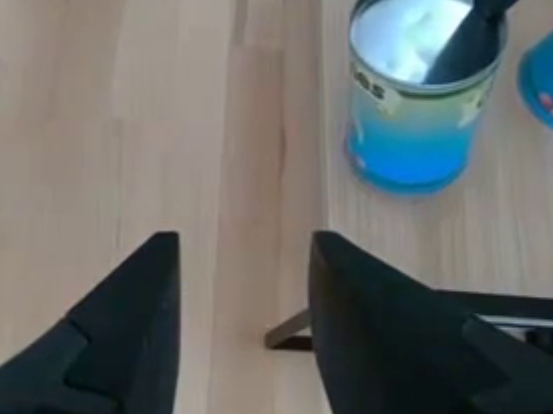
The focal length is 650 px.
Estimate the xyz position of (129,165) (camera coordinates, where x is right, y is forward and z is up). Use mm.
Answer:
(-116, 496, 33)

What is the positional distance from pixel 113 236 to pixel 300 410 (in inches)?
7.20

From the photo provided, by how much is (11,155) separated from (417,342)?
18.11 inches

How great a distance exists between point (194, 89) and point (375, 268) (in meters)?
0.455

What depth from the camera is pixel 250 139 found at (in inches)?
20.75

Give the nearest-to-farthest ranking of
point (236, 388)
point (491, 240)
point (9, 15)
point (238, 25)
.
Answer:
1. point (491, 240)
2. point (236, 388)
3. point (9, 15)
4. point (238, 25)

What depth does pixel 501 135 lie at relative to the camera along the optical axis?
40.5cm

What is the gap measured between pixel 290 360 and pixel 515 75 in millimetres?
246

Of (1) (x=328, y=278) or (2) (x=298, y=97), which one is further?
(2) (x=298, y=97)

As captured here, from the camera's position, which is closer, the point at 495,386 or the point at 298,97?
the point at 495,386

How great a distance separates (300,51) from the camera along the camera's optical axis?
56.5 centimetres

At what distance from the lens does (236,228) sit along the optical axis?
0.502m

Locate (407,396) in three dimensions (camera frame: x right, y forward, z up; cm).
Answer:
(1.4, 7.8, -2.1)

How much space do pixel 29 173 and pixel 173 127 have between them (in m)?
0.120

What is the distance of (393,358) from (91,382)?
0.122 feet

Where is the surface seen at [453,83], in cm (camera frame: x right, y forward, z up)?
(7.3, 28.0, 5.3)

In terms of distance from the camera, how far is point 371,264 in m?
0.096

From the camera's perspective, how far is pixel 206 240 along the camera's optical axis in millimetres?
492

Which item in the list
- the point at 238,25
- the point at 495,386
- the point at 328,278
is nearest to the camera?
the point at 495,386

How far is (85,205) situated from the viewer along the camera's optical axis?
478 mm

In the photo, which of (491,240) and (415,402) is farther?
(491,240)

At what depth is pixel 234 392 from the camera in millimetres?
464

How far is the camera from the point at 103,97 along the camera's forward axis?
508 mm
